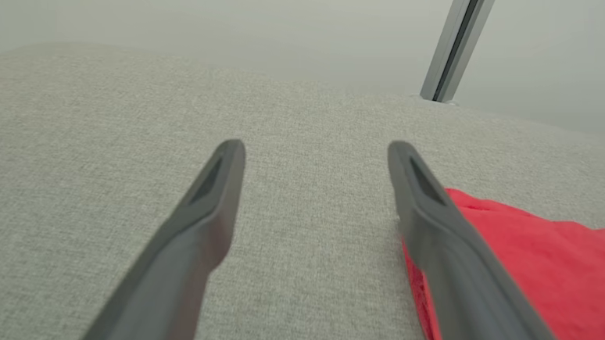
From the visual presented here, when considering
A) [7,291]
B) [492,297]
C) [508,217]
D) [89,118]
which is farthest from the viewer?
[89,118]

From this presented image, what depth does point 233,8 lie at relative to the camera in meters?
0.69

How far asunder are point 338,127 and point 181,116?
0.448 ft

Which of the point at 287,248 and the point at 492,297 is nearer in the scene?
the point at 492,297

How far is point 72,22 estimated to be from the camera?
0.74 m

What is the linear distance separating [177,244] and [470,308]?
5.3 centimetres

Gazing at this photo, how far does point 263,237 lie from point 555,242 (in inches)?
6.69

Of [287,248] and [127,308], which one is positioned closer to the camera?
[127,308]

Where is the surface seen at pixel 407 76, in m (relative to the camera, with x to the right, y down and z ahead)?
(0.208, -0.185, 0.729)

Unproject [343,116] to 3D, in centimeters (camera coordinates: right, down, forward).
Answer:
(4.0, -5.2, 36.9)

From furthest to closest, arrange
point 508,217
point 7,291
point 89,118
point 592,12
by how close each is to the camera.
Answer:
1. point 592,12
2. point 89,118
3. point 508,217
4. point 7,291

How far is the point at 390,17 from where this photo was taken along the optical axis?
663 millimetres

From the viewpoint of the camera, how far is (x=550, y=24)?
0.64 metres

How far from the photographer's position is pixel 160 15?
70.8 cm

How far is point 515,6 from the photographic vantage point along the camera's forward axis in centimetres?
63.1

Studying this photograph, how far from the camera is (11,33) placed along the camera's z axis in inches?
30.11

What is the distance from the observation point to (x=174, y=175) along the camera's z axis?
267 mm

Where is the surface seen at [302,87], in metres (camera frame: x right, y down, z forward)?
(0.001, -0.094, 0.428)

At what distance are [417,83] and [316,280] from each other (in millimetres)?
610

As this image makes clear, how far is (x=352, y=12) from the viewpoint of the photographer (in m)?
0.67

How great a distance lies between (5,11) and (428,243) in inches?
37.51

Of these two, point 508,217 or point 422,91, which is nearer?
point 508,217

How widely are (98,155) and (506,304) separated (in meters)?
0.28
